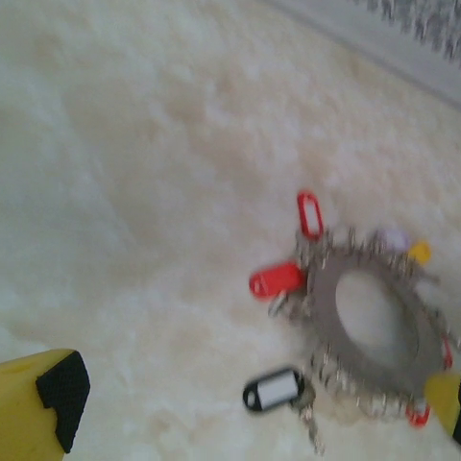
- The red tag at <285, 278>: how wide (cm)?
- 2.2 centimetres
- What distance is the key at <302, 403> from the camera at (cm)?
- 27.0 centimetres
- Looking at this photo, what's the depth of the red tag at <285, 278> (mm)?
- 299 millimetres
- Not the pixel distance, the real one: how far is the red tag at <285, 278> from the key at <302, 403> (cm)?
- 9.2 centimetres
